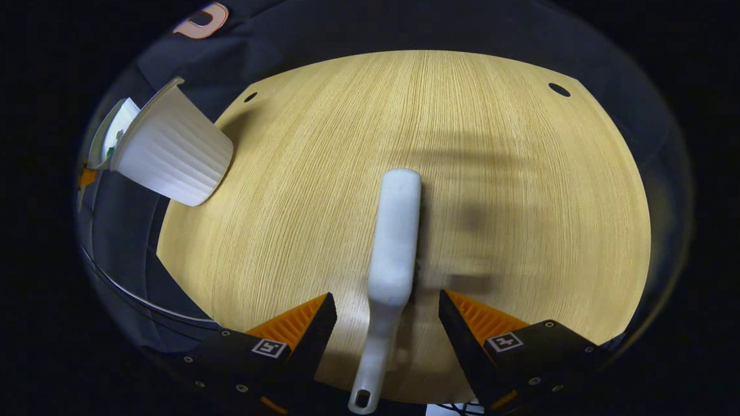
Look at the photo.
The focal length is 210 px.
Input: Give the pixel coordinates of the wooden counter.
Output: (494, 163)
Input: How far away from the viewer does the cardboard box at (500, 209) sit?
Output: There isn't a cardboard box in this view.
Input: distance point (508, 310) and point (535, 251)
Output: Just about 2.8 inches.
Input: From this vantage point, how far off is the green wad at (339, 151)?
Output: No green wad in view, so I can't say.
